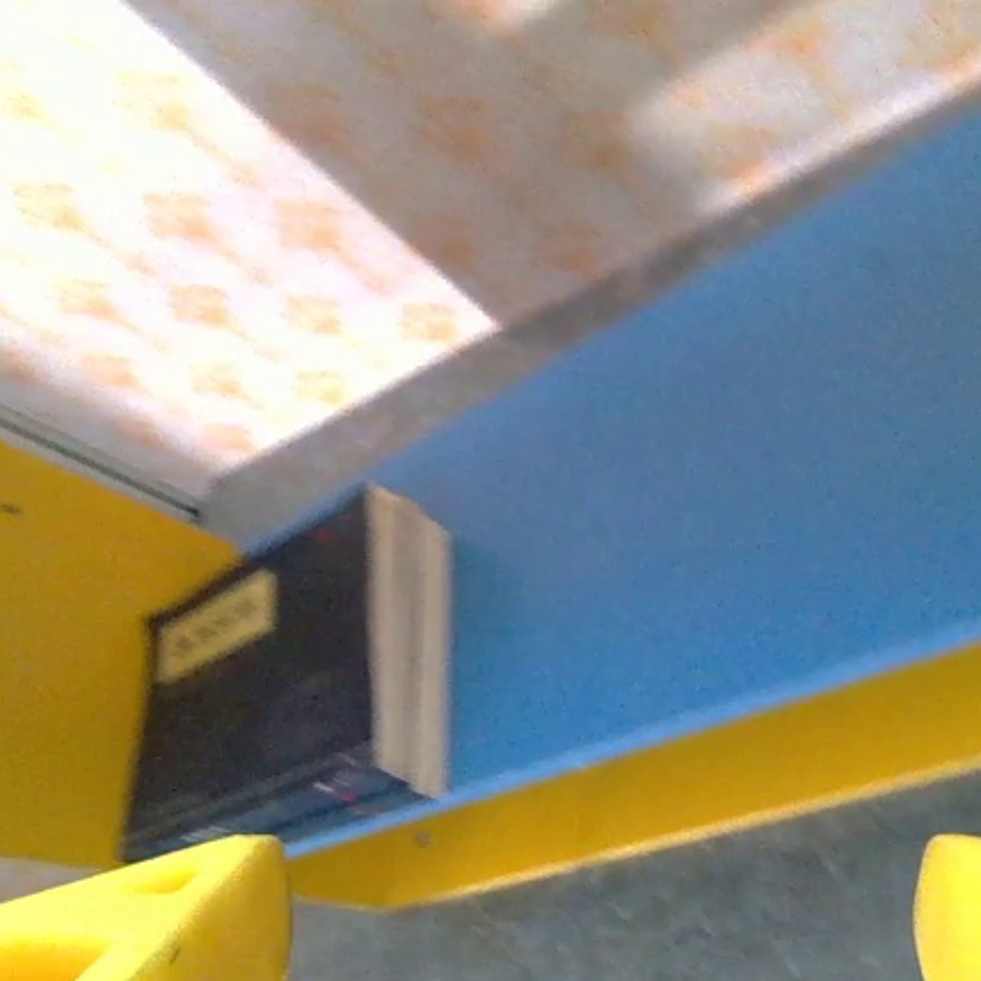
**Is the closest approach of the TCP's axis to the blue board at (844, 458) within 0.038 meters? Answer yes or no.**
no

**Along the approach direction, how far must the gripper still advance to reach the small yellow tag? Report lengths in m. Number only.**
0.315

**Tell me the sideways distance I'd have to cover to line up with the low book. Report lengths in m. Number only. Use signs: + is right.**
-0.149

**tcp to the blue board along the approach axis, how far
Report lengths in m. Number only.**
0.223

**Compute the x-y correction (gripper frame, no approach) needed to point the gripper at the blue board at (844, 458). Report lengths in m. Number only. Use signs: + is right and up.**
0.084, -0.038

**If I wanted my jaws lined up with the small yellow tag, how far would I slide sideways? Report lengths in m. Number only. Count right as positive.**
-0.194

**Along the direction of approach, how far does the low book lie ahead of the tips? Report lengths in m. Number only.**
0.245

